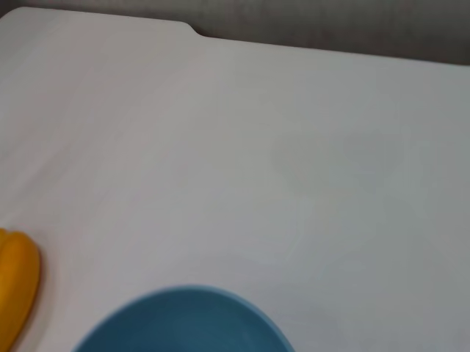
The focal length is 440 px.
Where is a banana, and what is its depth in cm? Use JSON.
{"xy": [20, 262], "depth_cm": 33.6}
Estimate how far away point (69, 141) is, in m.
0.43
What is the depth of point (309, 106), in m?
0.40
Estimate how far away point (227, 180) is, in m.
0.37
